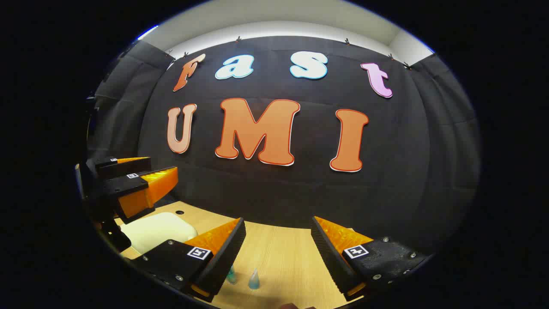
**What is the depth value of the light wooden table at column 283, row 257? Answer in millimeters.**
approximately 373mm

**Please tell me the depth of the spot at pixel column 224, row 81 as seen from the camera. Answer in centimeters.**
approximately 54.4cm

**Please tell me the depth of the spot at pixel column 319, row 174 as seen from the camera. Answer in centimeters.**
approximately 51.9cm

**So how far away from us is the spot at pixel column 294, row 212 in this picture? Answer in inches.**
approximately 22.2in

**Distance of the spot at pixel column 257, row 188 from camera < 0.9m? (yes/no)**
yes

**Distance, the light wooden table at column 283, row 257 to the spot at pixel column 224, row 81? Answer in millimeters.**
approximately 894mm

